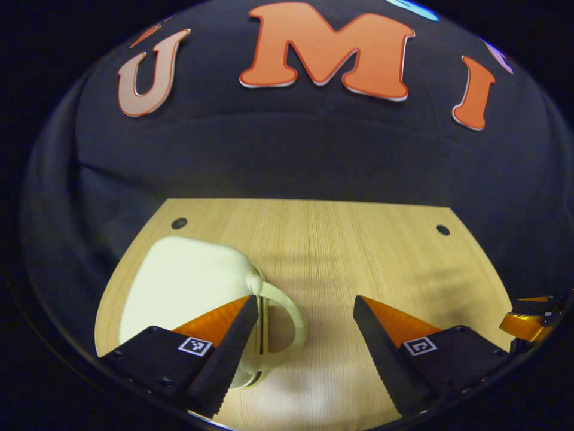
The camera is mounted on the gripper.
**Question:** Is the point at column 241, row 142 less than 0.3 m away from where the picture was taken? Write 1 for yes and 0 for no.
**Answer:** 0

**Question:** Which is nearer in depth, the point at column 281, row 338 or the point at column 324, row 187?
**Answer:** point at column 281, row 338

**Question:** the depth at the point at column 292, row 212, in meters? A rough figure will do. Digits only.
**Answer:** 0.49

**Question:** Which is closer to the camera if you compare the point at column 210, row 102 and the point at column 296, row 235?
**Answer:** point at column 210, row 102

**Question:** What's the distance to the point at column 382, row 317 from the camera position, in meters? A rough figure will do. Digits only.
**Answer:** 0.10

